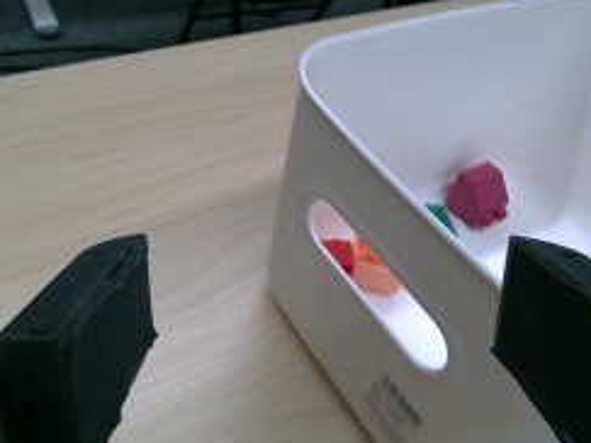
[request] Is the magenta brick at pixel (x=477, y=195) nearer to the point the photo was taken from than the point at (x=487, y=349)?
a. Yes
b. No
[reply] b
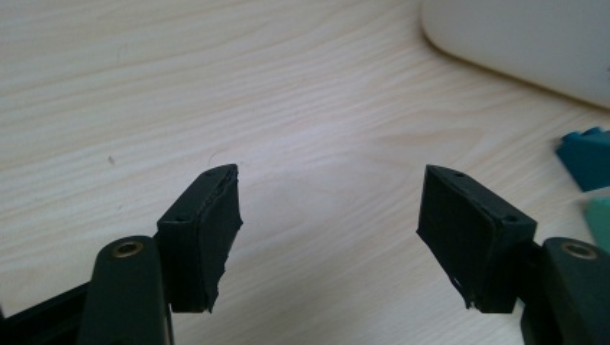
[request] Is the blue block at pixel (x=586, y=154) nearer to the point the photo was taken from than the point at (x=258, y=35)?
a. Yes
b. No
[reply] a
